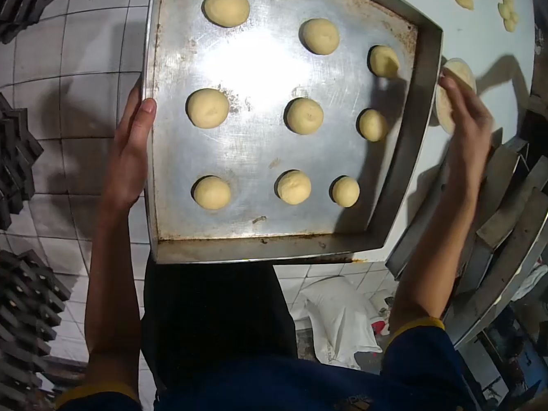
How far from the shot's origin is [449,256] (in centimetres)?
31.0

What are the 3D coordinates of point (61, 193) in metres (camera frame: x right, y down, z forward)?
(-1.027, -0.070, 0.926)

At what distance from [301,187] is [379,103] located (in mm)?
213

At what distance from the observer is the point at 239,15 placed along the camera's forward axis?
24.8cm

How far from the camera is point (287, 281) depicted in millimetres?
1830

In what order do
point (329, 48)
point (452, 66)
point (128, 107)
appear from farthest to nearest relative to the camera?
point (452, 66) → point (329, 48) → point (128, 107)

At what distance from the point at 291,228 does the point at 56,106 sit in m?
1.102

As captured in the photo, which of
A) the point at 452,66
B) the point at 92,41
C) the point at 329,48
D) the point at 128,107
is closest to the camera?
the point at 128,107

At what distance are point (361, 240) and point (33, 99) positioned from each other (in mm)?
1352

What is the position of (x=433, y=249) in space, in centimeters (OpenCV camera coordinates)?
(23.9, 6.2, 32.2)

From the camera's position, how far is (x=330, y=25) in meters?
0.286

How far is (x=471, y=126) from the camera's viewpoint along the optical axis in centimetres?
24.7

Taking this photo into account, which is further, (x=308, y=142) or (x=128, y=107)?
(x=308, y=142)

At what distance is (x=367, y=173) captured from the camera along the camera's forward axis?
0.475 m

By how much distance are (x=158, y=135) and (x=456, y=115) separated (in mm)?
404

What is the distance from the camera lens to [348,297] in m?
1.702

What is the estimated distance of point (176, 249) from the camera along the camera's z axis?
379 millimetres

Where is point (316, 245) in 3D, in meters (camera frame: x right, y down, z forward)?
(0.080, 0.074, 0.467)

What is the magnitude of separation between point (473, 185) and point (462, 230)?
67 mm

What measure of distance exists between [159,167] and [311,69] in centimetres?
26.5

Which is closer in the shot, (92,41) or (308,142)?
(308,142)

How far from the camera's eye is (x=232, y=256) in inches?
15.55
